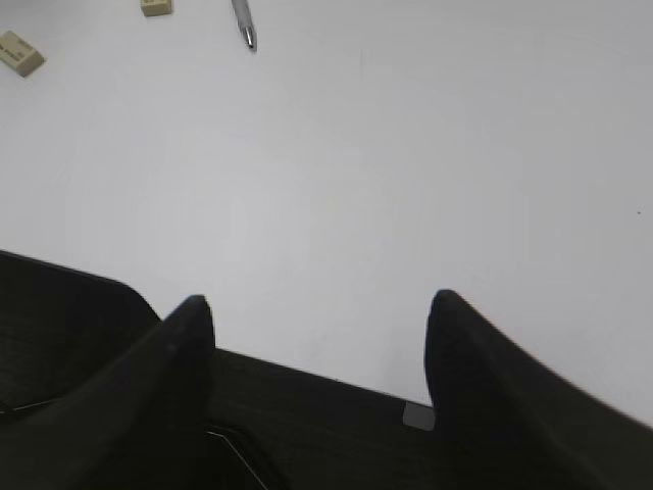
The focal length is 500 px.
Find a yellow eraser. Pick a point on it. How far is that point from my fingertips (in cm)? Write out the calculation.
Where the fingertips would meet: at (323, 331), depth ≈ 12.1 cm
Yellow eraser: at (18, 55), depth ≈ 37.1 cm
Ahead = object depth - fingertip depth = 37.1 - 12.1 = 25.0 cm
Right of the fingertips ≈ -22.6 cm
Down from the fingertips ≈ -15.1 cm
Total distance = √(ahead² + right² + down²) = √(25.0² + (-22.6)² + (-15.1)²) = 36.9 cm
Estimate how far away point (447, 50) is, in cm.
38.9
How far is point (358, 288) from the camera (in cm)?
32.1
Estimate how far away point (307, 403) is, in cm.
100.0
